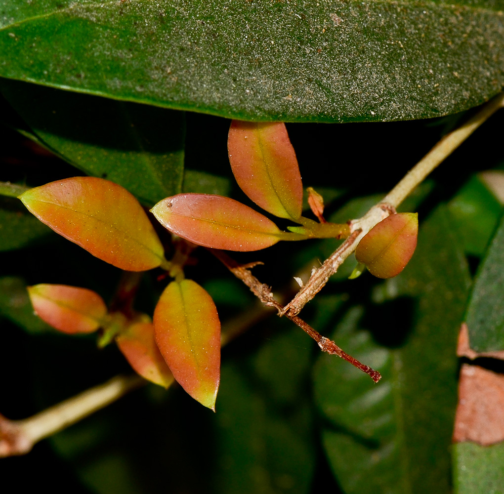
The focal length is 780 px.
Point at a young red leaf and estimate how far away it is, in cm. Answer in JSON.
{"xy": [99, 220], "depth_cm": 15.9}
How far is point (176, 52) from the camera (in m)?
0.16
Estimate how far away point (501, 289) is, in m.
0.20
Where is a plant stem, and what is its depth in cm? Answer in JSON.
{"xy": [296, 319], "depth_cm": 16.2}
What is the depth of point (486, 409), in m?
0.21
